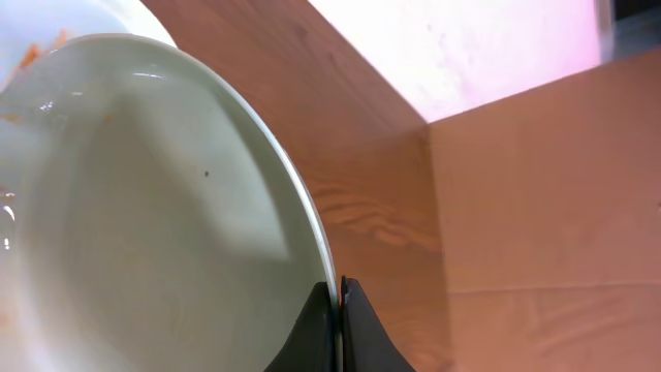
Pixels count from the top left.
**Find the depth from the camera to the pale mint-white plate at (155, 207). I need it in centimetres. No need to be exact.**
13

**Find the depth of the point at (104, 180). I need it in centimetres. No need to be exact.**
13

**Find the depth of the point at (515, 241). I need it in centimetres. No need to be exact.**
64

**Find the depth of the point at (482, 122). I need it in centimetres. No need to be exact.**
75

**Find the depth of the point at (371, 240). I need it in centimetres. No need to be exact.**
51

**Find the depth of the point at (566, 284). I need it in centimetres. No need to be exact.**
58

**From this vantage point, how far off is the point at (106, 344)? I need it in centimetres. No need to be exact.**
14

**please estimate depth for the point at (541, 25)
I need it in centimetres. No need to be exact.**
58

